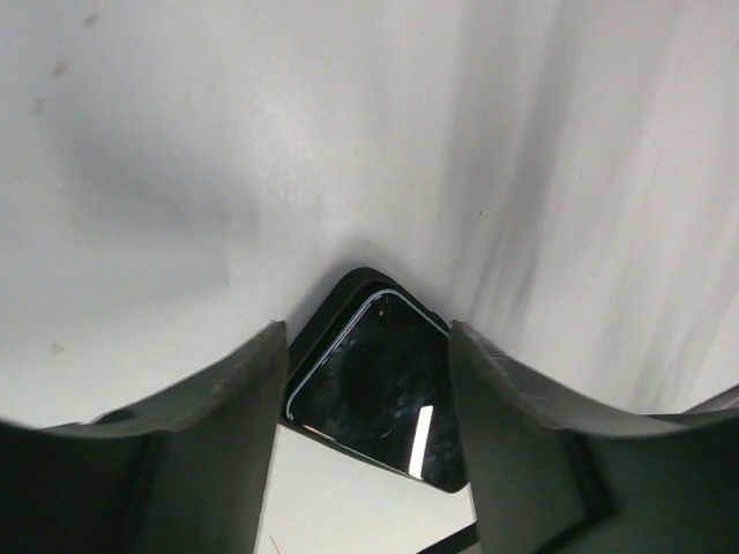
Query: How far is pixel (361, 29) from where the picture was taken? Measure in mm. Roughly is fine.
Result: 157 millimeters from the camera.
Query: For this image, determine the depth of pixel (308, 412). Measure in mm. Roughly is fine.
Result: Somewhere near 182 millimeters.
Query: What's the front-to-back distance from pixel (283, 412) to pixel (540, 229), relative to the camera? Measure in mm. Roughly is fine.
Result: About 74 millimeters further away.
